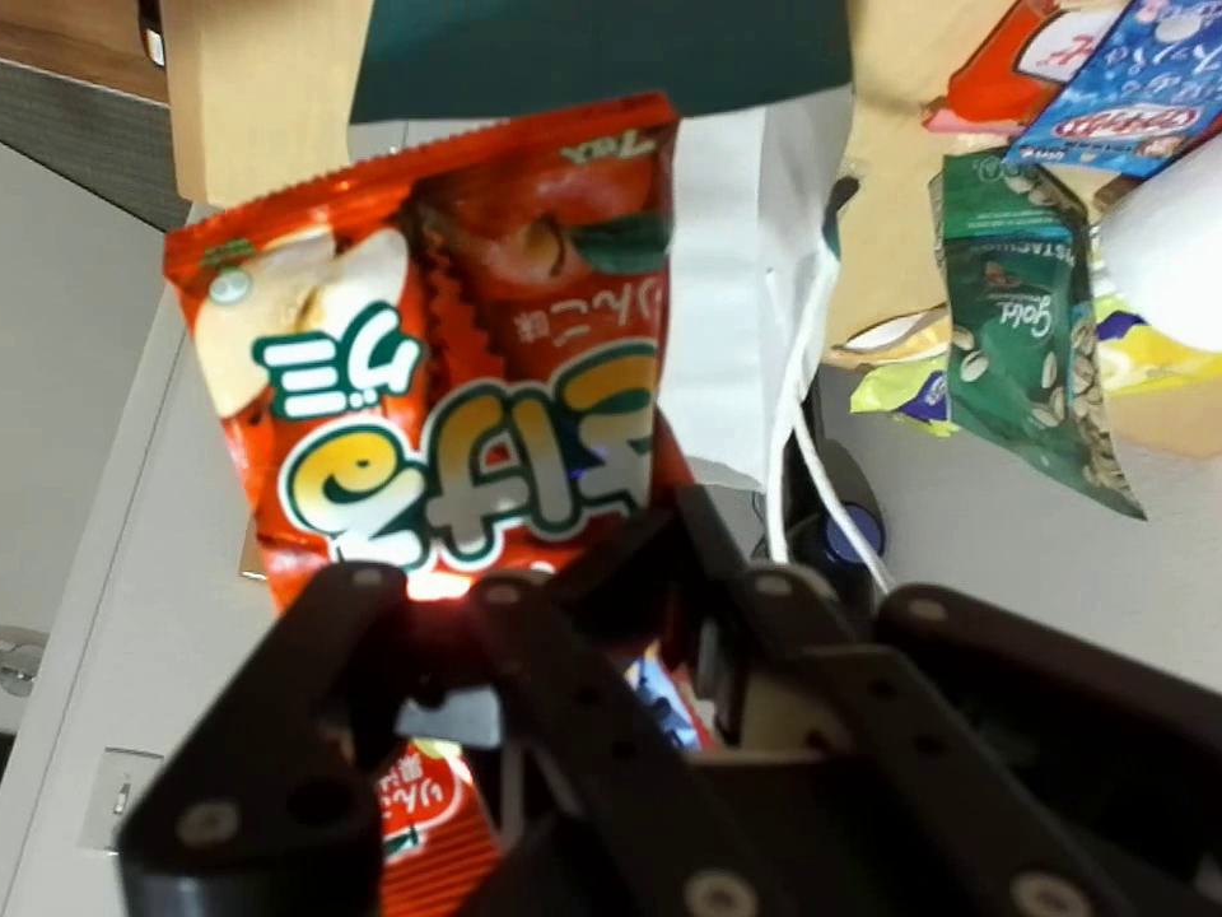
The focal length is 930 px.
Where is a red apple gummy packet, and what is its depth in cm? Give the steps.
Location: (424, 303)
Opposite edges: (224, 430), (667, 307)
Apparent span = sqrt((667 - 224)^2 + (430 - 307)^2) = 460 px
Physical span: about 7.3 cm
Distance from the camera = focal length * physical span / apparent span = 930 * 7.3 / 460 = 14.8 cm
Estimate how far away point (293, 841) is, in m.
0.084
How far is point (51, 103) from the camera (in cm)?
175.3
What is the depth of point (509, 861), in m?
0.084
